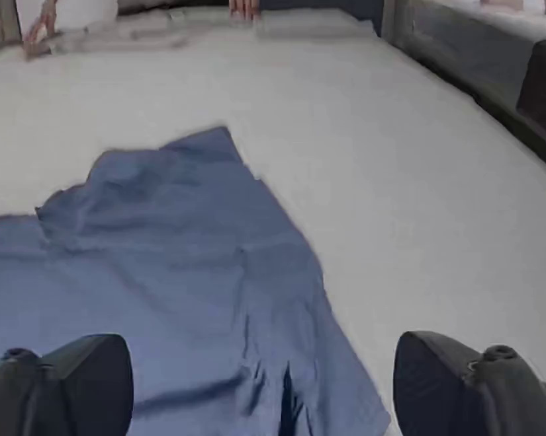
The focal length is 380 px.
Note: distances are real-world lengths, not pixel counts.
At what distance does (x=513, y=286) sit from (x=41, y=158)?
1.642 feet

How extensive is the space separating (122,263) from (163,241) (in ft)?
0.122

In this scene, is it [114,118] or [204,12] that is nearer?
[114,118]

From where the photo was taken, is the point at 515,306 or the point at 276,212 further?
the point at 276,212

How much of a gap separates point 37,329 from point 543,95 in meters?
1.693

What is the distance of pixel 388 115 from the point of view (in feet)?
1.577

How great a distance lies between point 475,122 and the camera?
47.0 centimetres

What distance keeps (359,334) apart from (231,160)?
0.225 m

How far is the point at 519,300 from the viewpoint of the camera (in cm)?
24.3

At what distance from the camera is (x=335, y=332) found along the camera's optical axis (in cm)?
22.8

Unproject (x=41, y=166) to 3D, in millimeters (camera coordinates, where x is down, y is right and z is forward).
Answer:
(-53, -269, 382)

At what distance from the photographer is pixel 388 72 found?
622mm

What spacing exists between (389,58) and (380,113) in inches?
11.65

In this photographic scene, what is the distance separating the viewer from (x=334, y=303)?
25.1cm

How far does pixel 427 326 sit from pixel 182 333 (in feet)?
0.520

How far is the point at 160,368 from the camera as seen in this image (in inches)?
8.14

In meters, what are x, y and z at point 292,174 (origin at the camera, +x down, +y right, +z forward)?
(-0.043, 0.019, 0.370)

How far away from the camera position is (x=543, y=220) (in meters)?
0.309

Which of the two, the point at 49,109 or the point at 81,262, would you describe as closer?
the point at 81,262

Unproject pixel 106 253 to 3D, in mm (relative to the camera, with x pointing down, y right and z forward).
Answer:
(30, -129, 275)

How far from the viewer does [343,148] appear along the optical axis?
410 mm

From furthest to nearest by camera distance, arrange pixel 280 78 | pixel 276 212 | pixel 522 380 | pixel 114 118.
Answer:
pixel 280 78 → pixel 114 118 → pixel 276 212 → pixel 522 380

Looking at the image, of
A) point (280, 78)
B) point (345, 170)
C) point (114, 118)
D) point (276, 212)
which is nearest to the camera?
point (276, 212)
